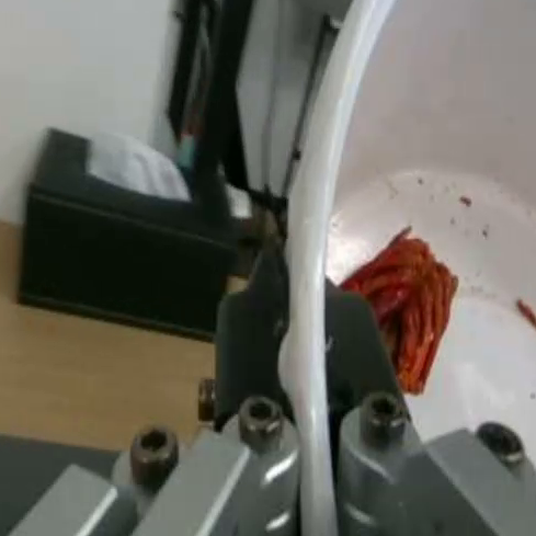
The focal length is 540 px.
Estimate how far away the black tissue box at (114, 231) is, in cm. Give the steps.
Physical span ≈ 19.7 cm
Edge pixels: (25, 214), (234, 255)
Span in the image = √((234 - 25)² + (255 - 214)²) = 213 px
Distance from the camera = focal length · physical span / span in the image = 540 · 19.7 / 213 = 49.9 cm
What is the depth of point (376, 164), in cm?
21.6
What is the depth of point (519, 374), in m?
0.219
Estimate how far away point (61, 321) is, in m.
0.526
